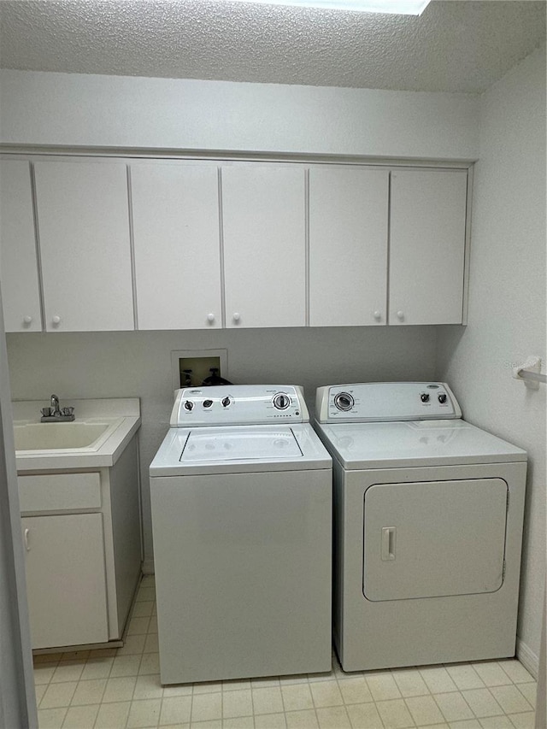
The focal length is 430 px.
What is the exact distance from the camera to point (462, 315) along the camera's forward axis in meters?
2.15

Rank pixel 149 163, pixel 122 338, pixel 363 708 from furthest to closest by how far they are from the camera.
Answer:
pixel 122 338 > pixel 149 163 > pixel 363 708

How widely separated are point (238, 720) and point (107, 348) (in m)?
1.73

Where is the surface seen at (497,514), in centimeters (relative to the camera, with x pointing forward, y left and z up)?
(169, -88, -59)

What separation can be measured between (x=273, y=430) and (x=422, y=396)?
2.65 ft

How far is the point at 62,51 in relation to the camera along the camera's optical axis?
1.63 m

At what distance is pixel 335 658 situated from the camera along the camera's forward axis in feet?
5.89

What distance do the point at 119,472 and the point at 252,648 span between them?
0.90m

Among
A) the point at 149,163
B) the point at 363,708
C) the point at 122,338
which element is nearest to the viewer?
the point at 363,708

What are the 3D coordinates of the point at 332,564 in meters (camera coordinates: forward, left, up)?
(1.80, -0.25, -0.84)

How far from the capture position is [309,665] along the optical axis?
1.69 metres

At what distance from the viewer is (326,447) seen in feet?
6.19

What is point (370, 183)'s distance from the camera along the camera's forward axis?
6.57 ft

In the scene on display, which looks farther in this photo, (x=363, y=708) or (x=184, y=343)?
(x=184, y=343)

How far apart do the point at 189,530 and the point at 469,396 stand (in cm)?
149

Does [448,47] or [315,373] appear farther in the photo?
[315,373]

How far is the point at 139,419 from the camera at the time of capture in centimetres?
230

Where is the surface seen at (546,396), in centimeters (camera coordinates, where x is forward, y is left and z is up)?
(161, -102, -12)

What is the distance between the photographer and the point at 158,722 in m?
1.53

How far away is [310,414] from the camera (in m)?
2.32

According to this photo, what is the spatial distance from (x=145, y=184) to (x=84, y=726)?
6.91 ft

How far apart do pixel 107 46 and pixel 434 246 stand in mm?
1603

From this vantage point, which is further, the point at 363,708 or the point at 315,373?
the point at 315,373
